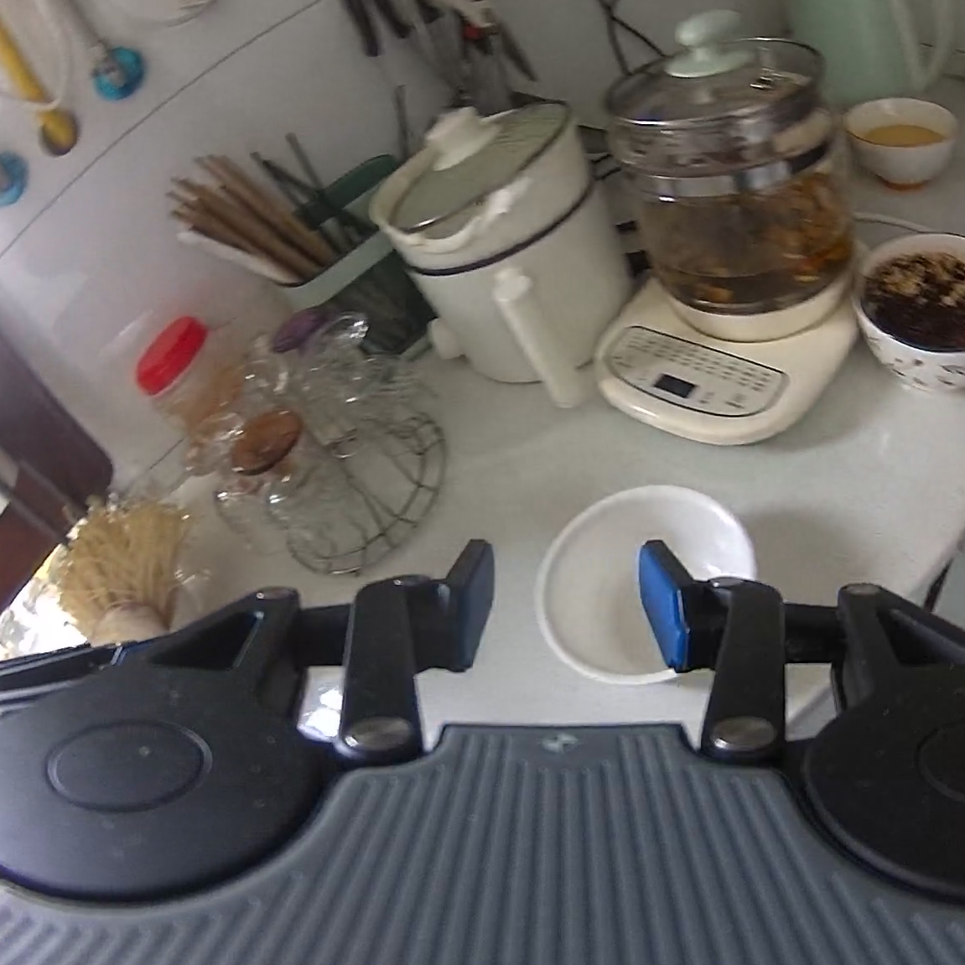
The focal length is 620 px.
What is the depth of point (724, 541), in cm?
33.3
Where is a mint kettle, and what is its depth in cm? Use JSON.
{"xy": [848, 7], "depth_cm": 50.2}
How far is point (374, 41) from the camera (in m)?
0.496
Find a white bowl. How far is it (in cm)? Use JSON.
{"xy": [932, 370], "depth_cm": 33.7}
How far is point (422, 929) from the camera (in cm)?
3.2
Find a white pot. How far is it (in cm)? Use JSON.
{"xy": [522, 279], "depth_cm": 39.8}
